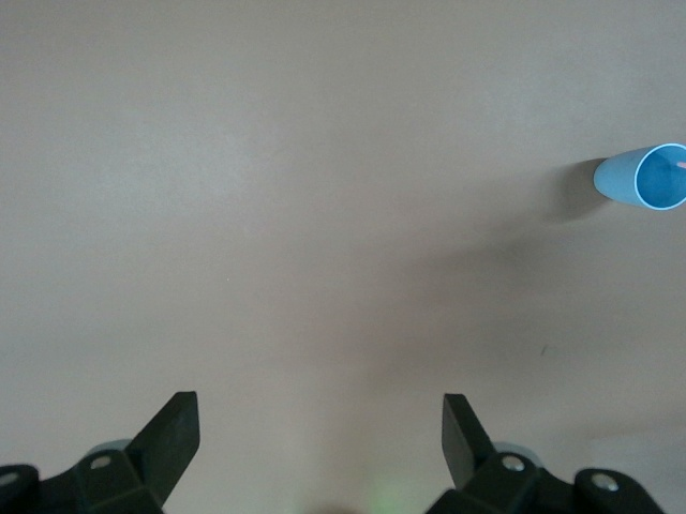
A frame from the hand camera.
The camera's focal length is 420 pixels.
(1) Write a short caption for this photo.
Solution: Blue cup near a robot gripper
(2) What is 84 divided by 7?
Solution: 12
(3) Checking: how far is the point at (625,347) from my camera right now?
Solution: 64.8 centimetres
(4) How far is it from the point at (412,162) over to the blue cup at (646,178)?
Solution: 32.6 centimetres
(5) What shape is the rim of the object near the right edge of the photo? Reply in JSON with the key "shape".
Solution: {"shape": "round"}
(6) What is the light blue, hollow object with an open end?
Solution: A cup
